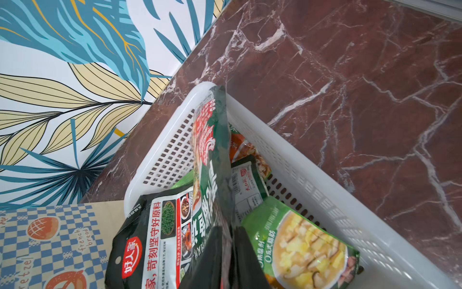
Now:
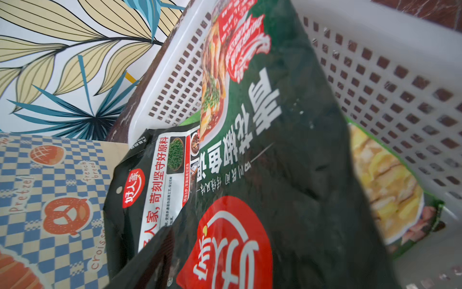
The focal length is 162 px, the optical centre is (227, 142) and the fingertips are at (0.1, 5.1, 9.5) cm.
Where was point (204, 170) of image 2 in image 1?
[196, 235]
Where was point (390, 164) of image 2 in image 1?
[318, 234]
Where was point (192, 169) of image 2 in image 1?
[183, 232]
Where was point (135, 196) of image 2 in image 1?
[134, 266]
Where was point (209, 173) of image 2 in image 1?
[200, 238]
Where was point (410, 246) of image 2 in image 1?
[346, 286]
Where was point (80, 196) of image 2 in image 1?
[76, 268]
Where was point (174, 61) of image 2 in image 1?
[166, 142]
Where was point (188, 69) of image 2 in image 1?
[177, 145]
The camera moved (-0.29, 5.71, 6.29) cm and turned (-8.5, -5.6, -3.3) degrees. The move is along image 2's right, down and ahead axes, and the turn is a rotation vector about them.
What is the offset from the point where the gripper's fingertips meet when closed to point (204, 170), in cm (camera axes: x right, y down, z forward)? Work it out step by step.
Match in image 1: (196, 235)
Lens distortion: small, but non-square pixels can throw off triangulation
Estimated depth ≈ 14.5 cm
Right of the camera ≈ -2.0 cm
Down from the camera ≈ 2.3 cm
Offset = (right, down, depth) - fingertips = (-2.0, 2.3, 14.5) - (0.1, 5.1, 9.5) = (-2.1, -2.8, 5.0) cm
Would closing now pinch that exact spot? no
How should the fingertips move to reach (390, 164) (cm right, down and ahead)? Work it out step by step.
Match in image 1: (318, 234)
Lens distortion: small
Corrected for the turn = (318, 234) rotated by (8.5, 5.6, 3.3) degrees = (327, 214)
Parallax in x = 327 - 390 = -63 px
Pixels from centre = 327 - 227 = 100 px
Depth = (focal length × move right - pixels from centre × move ahead) / parallax = (162 × (-0.29) - 100 × 6.29) / (-63) = (-46.98 - 629) / (-63) = -675.98 / (-63) = 10.7 cm
Right of the camera = (x - centre x) × depth / focal length = (390 - 227) × 10.7 / 162 = 10.8 cm
Down from the camera = (y - centre y) × depth / focal length = (164 - 142) × 10.7 / 162 = 1.5 cm
Offset = (right, down, depth) - fingertips = (10.8, 1.5, 10.7) - (0.1, 5.1, 9.5) = (10.7, -3.6, 1.2) cm
Would closing now pinch that exact spot? no
